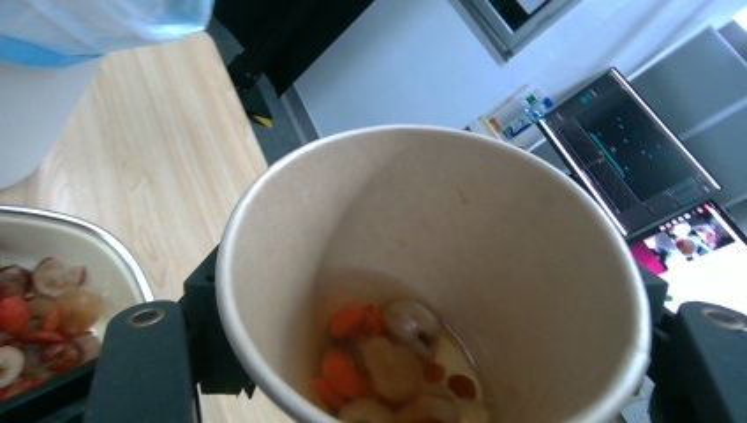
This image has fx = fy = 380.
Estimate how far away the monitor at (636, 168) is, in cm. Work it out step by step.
Real span ≈ 58.7 cm
Edge pixels: (575, 95), (673, 212)
Span in the image = √((673 - 575)² + (212 - 95)²) = 153 px
Depth = focal length · real span / span in the image = 380 · 58.7 / 153 = 145.8 cm
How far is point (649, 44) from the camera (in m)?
1.507
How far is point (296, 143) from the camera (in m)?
1.759
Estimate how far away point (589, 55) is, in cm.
134.7
